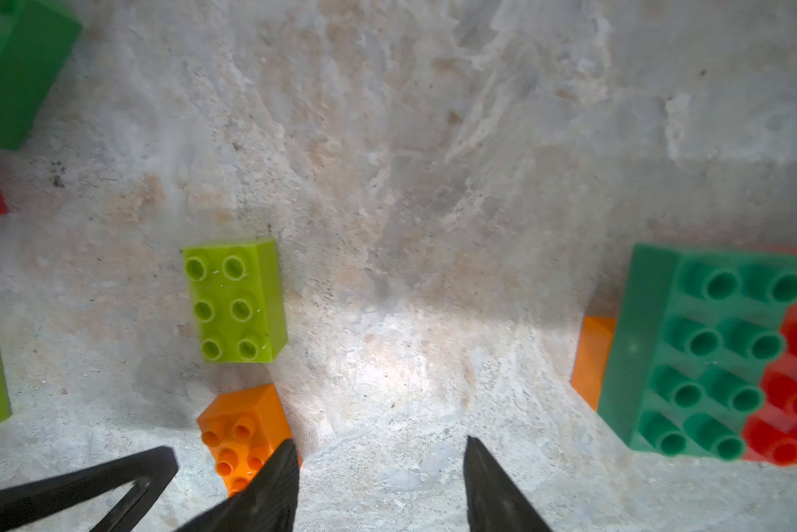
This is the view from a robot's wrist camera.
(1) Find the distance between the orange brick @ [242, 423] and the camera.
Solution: roughly 0.133 meters
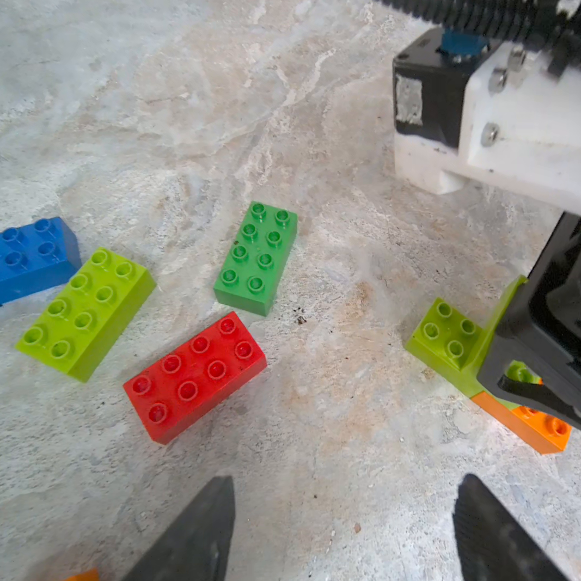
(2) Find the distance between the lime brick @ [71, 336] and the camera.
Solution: roughly 0.184 meters
